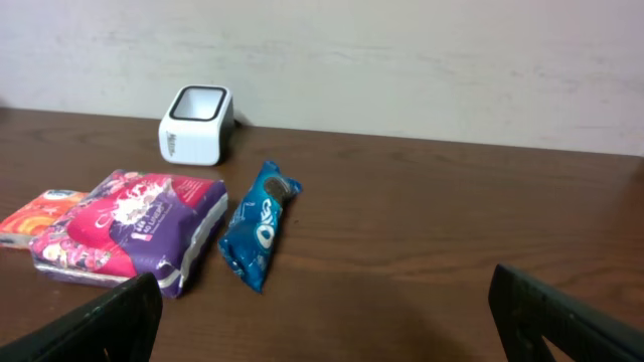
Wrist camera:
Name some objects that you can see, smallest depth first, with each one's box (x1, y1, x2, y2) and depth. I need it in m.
1. pink purple tissue pack: [29, 170, 227, 298], 0.282 m
2. blue snack packet: [218, 161, 302, 293], 0.301 m
3. orange packet: [0, 190, 88, 249], 0.308 m

